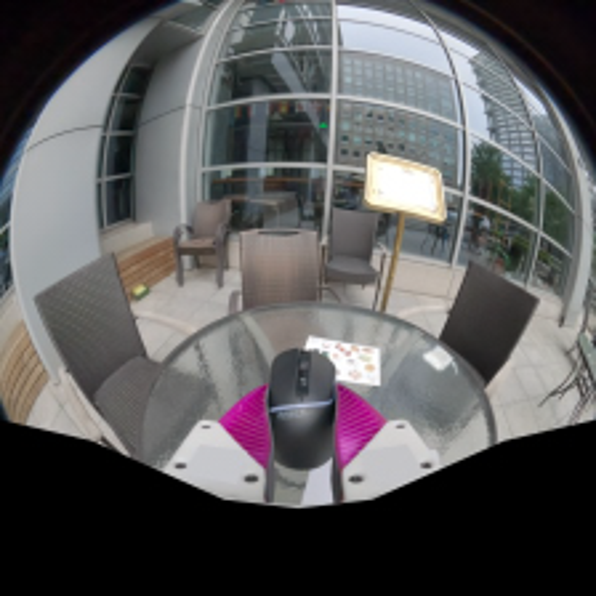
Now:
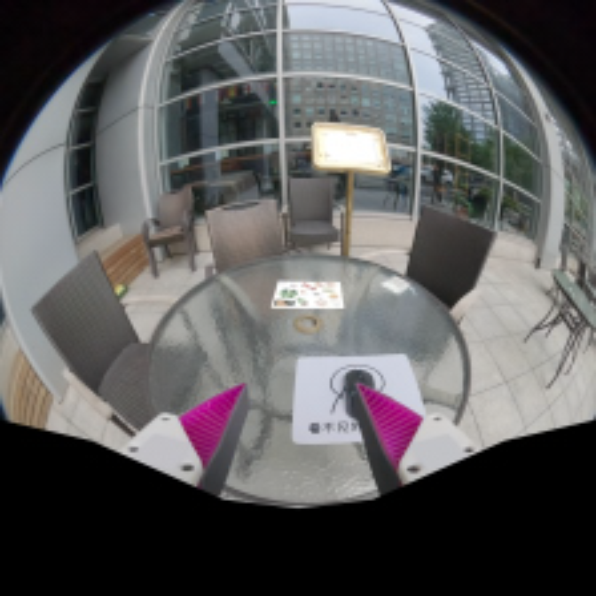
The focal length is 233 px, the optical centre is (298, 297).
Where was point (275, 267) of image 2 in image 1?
[306, 313]
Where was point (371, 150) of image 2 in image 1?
[426, 192]
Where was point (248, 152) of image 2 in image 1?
[294, 174]
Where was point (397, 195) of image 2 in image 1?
[437, 239]
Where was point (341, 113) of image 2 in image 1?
[388, 146]
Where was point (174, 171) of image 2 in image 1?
[215, 180]
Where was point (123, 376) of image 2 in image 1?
[122, 391]
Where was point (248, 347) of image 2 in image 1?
hidden
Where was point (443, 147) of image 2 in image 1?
[485, 193]
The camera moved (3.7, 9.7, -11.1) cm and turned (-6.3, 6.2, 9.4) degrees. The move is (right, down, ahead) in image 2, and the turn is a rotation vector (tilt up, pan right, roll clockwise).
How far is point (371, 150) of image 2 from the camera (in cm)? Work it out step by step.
Same point in image 1: (426, 192)
Lens distortion: too large to triangulate
Depth ≈ 106.4 cm
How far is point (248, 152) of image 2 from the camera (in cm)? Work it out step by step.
Same point in image 1: (294, 174)
Lens distortion: too large to triangulate
Depth ≈ 256.9 cm
